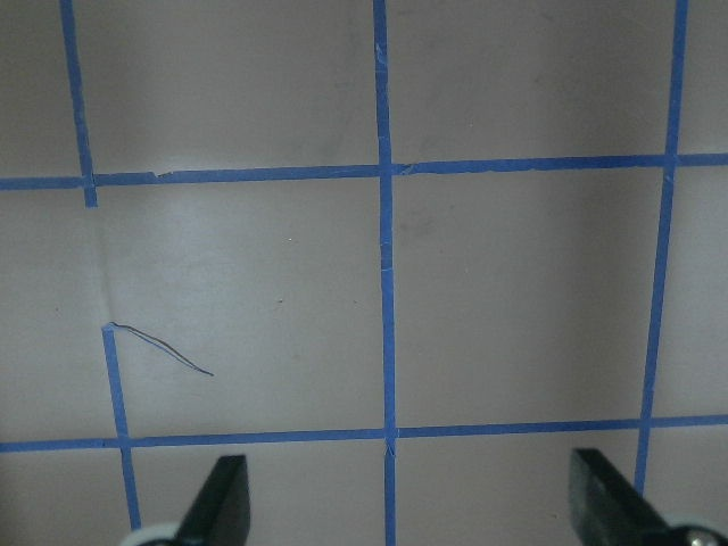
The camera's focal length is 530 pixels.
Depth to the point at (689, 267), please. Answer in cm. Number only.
46.1
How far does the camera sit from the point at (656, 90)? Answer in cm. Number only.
42.8
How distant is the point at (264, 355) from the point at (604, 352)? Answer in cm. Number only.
30.6
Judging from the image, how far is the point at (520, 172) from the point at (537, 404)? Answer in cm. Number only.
21.2
